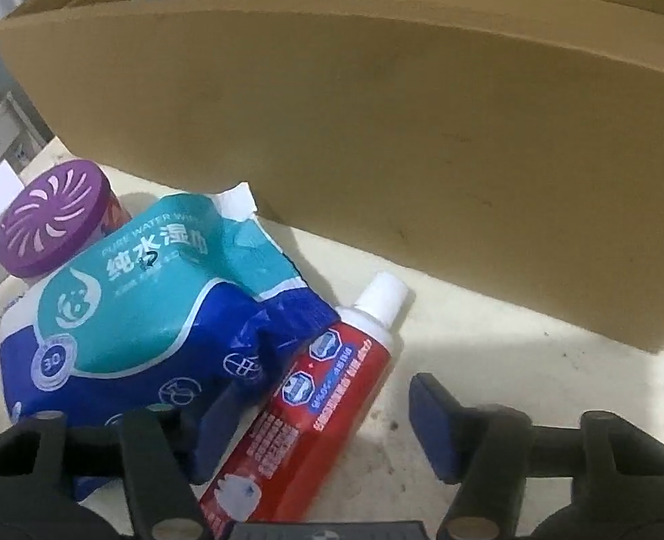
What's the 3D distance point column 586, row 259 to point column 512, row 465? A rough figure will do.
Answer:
Approx. 9 cm
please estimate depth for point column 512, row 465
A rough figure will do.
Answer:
Approx. 7 cm
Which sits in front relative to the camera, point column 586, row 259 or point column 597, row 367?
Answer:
Point column 586, row 259
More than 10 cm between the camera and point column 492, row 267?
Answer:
Yes
